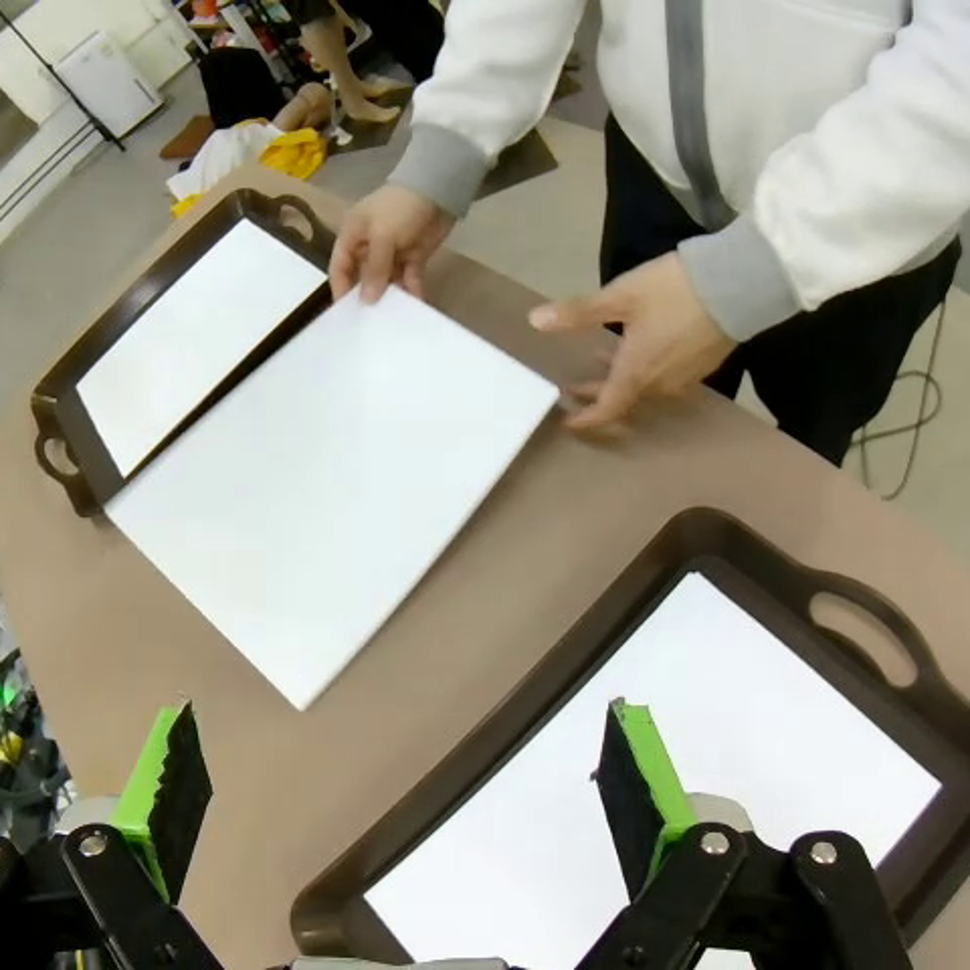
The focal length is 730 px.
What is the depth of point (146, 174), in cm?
324.9
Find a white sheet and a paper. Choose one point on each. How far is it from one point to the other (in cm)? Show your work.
White sheet: pixel (249, 281), depth ≈ 77.6 cm
Paper: pixel (300, 510), depth ≈ 56.6 cm
Gap across the image ≈ 27.1 cm
Depth gap = 77.6 - 56.6 = 21.0 cm
Distance = sqrt(gap across the image^2 + depth gap^2) = sqrt(27.1^2 + 21.0^2) = 34.3 cm
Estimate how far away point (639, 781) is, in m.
0.12
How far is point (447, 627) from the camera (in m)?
0.50
